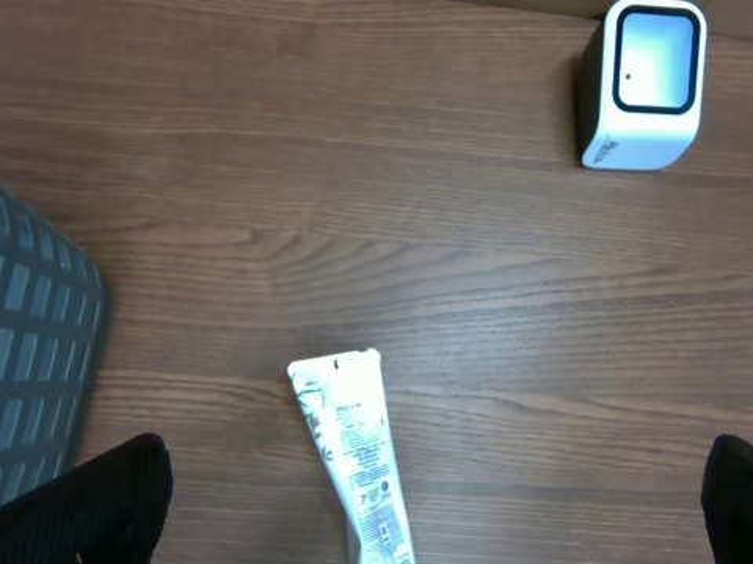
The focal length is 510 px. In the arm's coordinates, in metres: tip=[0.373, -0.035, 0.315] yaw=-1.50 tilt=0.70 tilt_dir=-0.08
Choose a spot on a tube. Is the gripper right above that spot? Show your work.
Tube: at (338, 378)
Going straight down, the gripper lands at: (377, 420)
Offset right in the picture ≈ -0.031 m
Offset up in the picture ≈ 0.031 m
Picture right, in the arm's axes = (cos(yaw), sin(yaw)) = (cos(-1.50), sin(-1.50)) = (0.071, -0.997)
Picture up, in the arm's axes = (-sin(yaw), cos(yaw)) = (0.997, 0.071)
Move = offset right × picture right + offset up × picture up = -0.031 × (0.071, -0.997) + 0.031 × (0.997, 0.071) = (0.029, 0.033) m
New position = tip + move = (0.373, -0.035) + (0.029, 0.033) = (0.402, -0.002) m
Length of the move = √(0.029² + 0.033²) = 0.044 m
Lined up (within 0.02 m)? 0.044 ≥ 0.02, so no
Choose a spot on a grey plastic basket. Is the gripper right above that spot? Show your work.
Grey plastic basket: at (16, 303)
Going straight down, the gripper lands at: (377, 420)
Offset right in the picture ≈ -0.196 m
Offset up in the picture ≈ 0.061 m
Picture right, in the arm's axes = (cos(yaw), sin(yaw)) = (cos(-1.50), sin(-1.50)) = (0.071, -0.997)
Picture up, in the arm's axes = (-sin(yaw), cos(yaw)) = (0.997, 0.071)
Move = offset right × picture right + offset up × picture up = -0.196 × (0.071, -0.997) + 0.061 × (0.997, 0.071) = (0.047, 0.200) m
New position = tip + move = (0.373, -0.035) + (0.047, 0.200) = (0.420, 0.165) m
Length of the move = √(0.047² + 0.200²) = 0.205 m
Lined up (within 0.02 m)? 0.205 ≥ 0.02, so no
